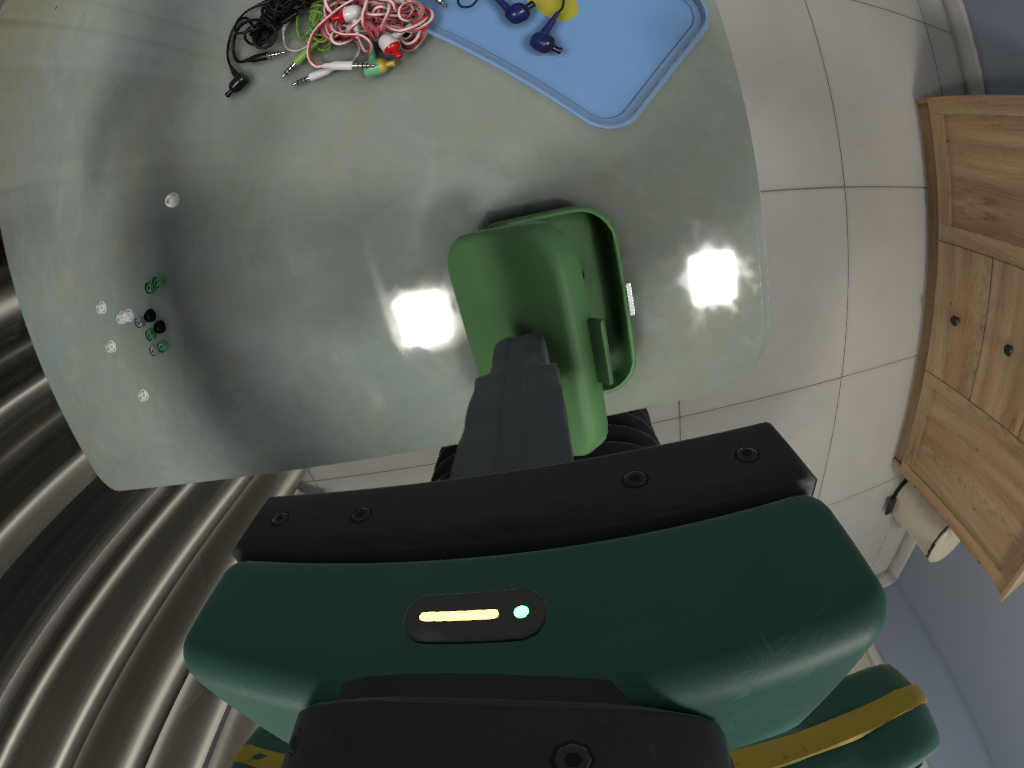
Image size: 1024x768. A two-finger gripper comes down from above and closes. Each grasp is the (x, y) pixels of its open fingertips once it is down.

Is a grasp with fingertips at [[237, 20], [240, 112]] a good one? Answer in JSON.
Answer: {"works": true}

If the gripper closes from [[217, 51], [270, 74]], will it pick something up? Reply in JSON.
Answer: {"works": false, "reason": "slips"}

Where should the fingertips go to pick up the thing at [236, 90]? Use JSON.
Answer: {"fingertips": [[231, 116], [246, 16]]}

